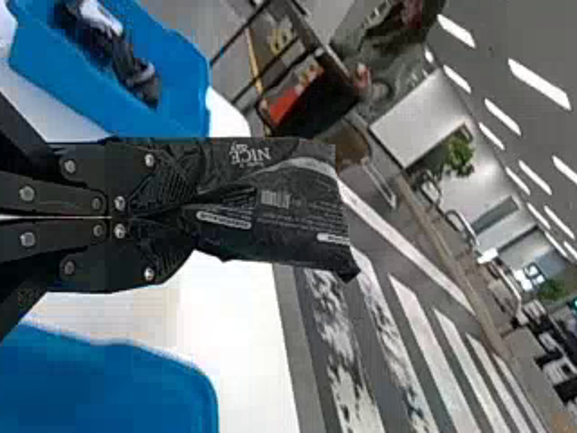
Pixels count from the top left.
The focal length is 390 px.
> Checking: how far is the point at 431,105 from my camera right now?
23.0 feet
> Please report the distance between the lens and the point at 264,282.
1.8 feet
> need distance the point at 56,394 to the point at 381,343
8.8 feet
